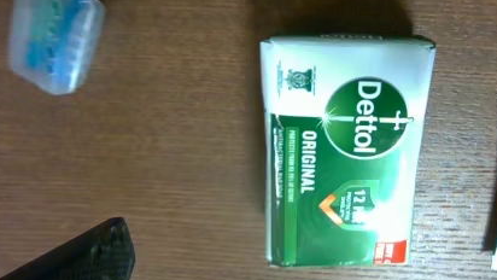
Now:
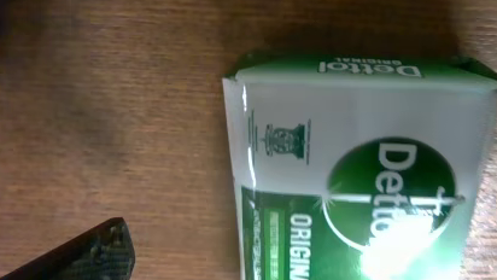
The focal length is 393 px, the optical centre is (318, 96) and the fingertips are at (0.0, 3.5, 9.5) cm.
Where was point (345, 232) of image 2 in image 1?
[338, 143]
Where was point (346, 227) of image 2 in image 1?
[339, 139]
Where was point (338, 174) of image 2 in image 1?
[332, 102]
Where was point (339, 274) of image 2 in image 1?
[334, 176]
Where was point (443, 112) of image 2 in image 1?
[396, 61]
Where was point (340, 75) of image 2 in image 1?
[333, 38]
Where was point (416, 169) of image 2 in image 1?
[382, 98]
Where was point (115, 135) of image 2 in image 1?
[176, 95]
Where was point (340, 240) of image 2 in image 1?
[335, 150]
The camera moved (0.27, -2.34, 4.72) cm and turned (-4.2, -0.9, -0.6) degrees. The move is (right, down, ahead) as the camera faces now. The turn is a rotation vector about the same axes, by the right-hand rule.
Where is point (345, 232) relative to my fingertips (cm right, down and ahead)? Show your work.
Same point in image 1: (338, 143)
Lens distortion: small
Corrected for the turn = (338, 143) rotated by (4.2, 0.9, 0.6) degrees = (344, 114)
Disparity in y = 114 - 232 = -118 px
Pixels from centre = 114 - 96 = 18 px
Depth = (focal length * move down - pixels from centre * move ahead) / disparity = (393 * (-2.34) - 18 * 4.72) / (-118) = (-919.62 - 84.96) / (-118) = -1004.58 / (-118) = 8.5 cm
Right of the camera = (x - centre x) * depth / focal length = (345 - 318) * 8.5 / 393 = 0.6 cm
Down from the camera = (y - centre y) * depth / focal length = (232 - 96) * 8.5 / 393 = 2.9 cm
From the fingertips = (right, down, depth) - fingertips = (0.6, 2.9, 8.5) - (0.0, 3.5, 9.5) = (0.6, -0.6, -1.0) cm
Between the fingers? yes
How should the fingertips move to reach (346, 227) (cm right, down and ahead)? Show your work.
Same point in image 1: (339, 139)
Lens distortion: small
Corrected for the turn = (339, 139) rotated by (4.2, 0.9, 0.6) degrees = (345, 110)
Disparity in y = 110 - 227 = -117 px
Pixels from centre = 110 - 96 = 14 px
Depth = (focal length * move down - pixels from centre * move ahead) / disparity = (393 * (-2.34) - 14 * 4.72) / (-117) = (-919.62 - 66.08) / (-117) = -985.7 / (-117) = 8.4 cm
Right of the camera = (x - centre x) * depth / focal length = (346 - 318) * 8.4 / 393 = 0.6 cm
Down from the camera = (y - centre y) * depth / focal length = (227 - 96) * 8.4 / 393 = 2.8 cm
From the fingertips = (right, down, depth) - fingertips = (0.6, 2.8, 8.4) - (0.0, 3.5, 9.5) = (0.6, -0.7, -1.1) cm
Between the fingers? maybe
